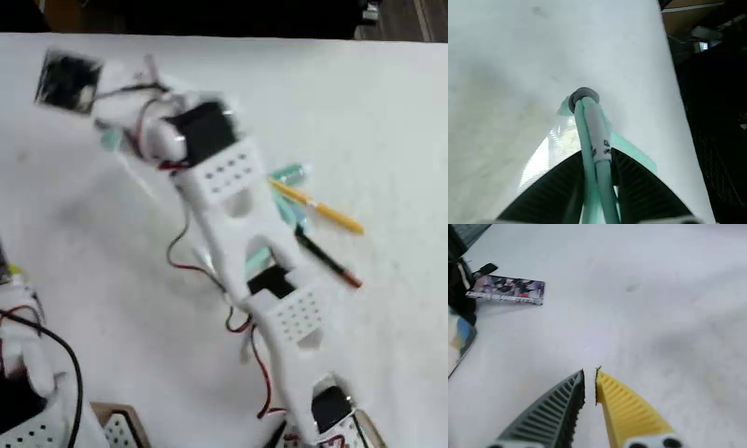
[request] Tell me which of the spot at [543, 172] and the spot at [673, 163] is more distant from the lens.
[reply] the spot at [673, 163]
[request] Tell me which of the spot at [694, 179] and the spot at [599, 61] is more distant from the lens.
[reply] the spot at [694, 179]
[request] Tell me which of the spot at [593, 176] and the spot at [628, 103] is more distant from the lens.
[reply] the spot at [628, 103]
